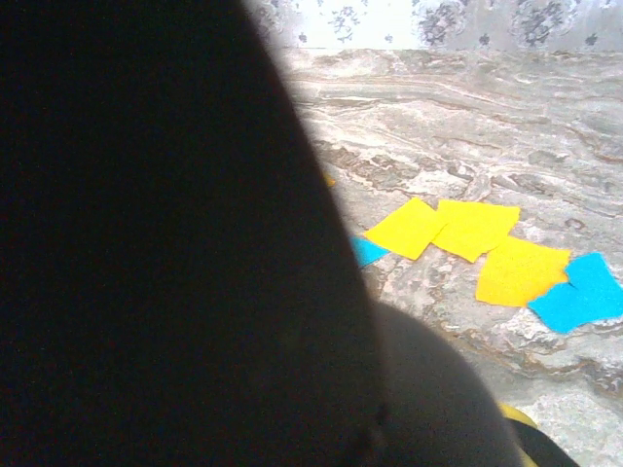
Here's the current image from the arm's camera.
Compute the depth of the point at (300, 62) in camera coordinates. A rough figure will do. The camera sees the point at (300, 62) at a depth of 0.51 m.
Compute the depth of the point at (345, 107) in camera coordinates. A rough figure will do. The camera sees the point at (345, 107) at a depth of 0.44 m.
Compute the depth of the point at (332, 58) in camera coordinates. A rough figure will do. The camera sees the point at (332, 58) at a depth of 0.50 m.
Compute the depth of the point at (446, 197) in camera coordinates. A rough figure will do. The camera sees the point at (446, 197) at a depth of 0.35 m.
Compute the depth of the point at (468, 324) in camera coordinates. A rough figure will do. The camera sees the point at (468, 324) at a depth of 0.28 m.
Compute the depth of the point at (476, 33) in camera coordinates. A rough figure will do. The camera sees the point at (476, 33) at a depth of 0.46 m.
